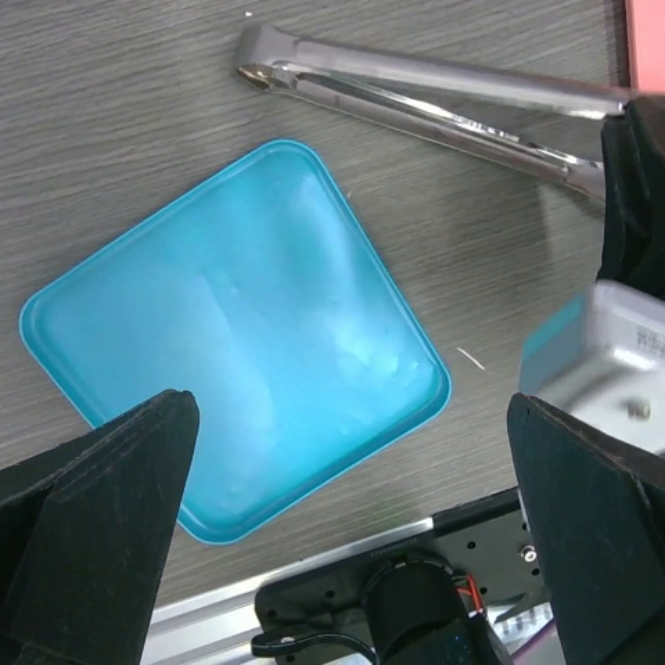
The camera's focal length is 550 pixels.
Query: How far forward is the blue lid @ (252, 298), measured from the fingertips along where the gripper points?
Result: 5.2 in.
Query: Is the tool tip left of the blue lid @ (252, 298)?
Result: No.
